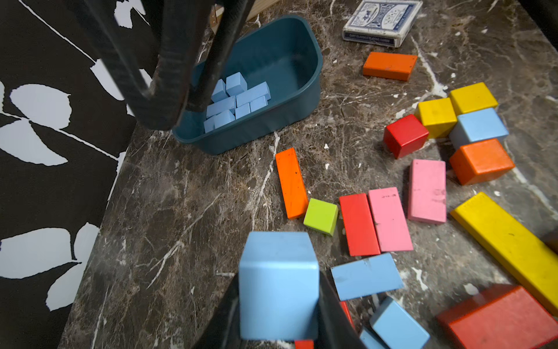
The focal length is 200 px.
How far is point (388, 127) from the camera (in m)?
0.223
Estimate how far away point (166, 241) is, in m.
0.315
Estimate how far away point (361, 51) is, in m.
0.314
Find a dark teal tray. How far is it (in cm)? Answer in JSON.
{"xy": [276, 56], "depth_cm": 35.8}
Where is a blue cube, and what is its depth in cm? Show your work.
Position in the image: (479, 125)
Endpoints: (474, 111), (479, 141)
Span in the image = √((479 - 474)² + (141 - 111)²) = 30 px
Real span ≈ 3.0 cm
Depth = focal length · real span / span in the image = 200 · 3.0 / 30 = 20.0 cm
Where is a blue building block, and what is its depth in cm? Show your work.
Position in the image: (277, 267)
Endpoints: (238, 285), (318, 286)
Span in the image = √((318 - 238)² + (286 - 285)²) = 80 px
Real span ≈ 3.0 cm
Depth = focal length · real span / span in the image = 200 · 3.0 / 80 = 7.5 cm
